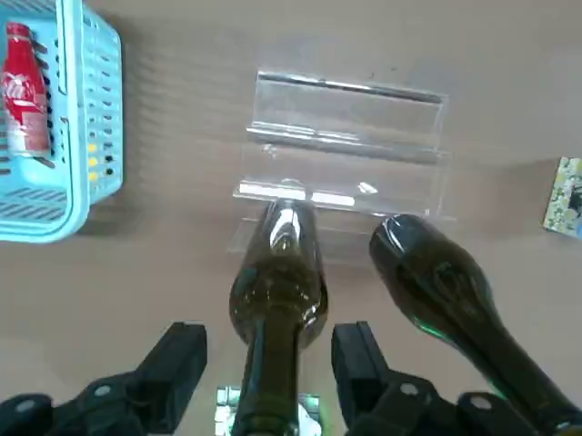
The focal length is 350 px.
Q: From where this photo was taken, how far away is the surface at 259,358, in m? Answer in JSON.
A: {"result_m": 0.178}
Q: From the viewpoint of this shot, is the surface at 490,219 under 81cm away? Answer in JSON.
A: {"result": true}
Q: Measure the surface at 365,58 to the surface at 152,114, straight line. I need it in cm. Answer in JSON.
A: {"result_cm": 34.2}
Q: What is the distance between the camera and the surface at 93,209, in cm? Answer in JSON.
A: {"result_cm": 59.0}
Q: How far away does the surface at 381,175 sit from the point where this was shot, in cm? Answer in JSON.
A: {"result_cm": 57.6}
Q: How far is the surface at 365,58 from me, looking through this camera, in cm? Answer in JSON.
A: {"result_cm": 53.3}
